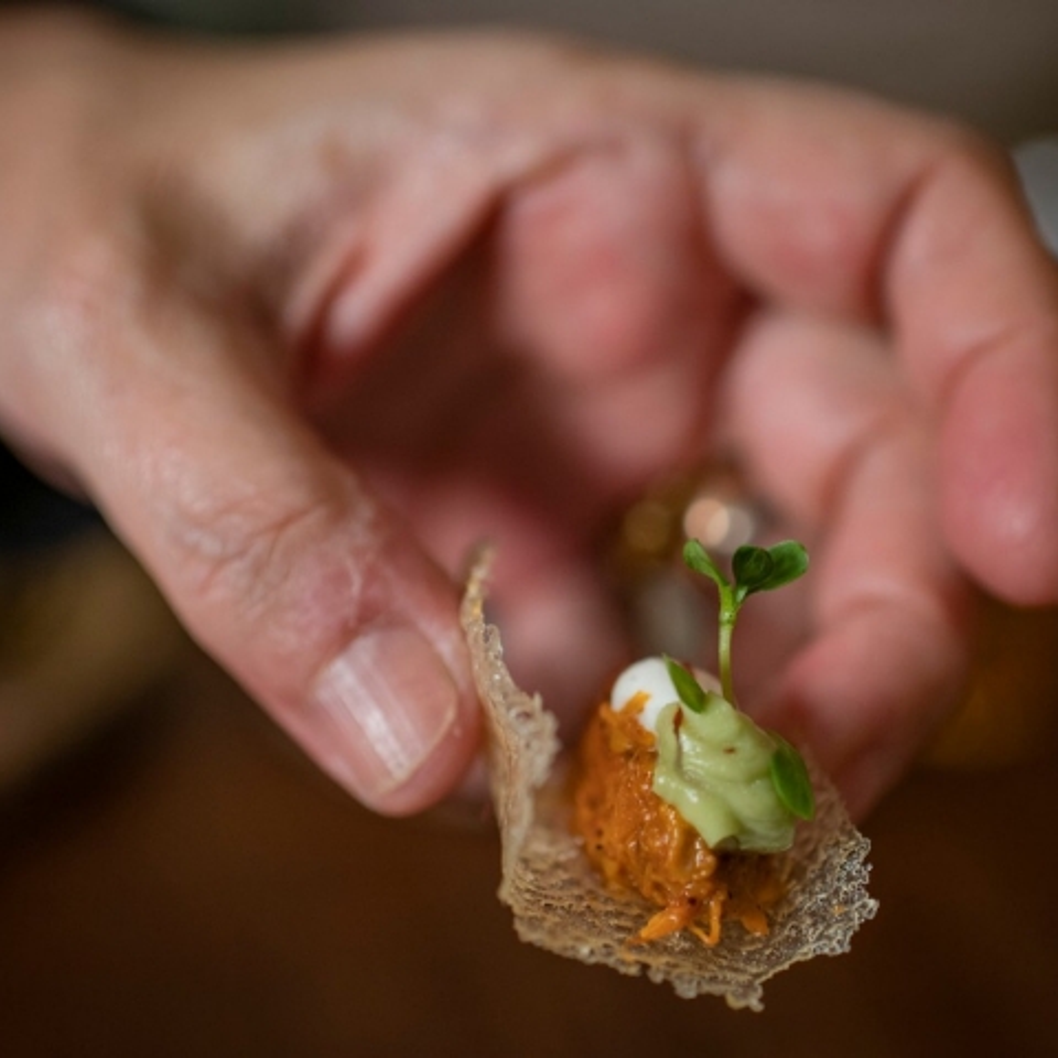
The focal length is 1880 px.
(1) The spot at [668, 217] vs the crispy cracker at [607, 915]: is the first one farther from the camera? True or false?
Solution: true
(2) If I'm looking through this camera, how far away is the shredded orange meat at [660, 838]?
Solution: 18.3 cm
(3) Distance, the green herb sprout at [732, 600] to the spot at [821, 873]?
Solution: 3.4 cm
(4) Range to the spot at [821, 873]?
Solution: 18.9 cm
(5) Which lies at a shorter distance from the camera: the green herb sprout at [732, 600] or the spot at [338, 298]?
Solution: the green herb sprout at [732, 600]
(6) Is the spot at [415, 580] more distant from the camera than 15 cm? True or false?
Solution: true
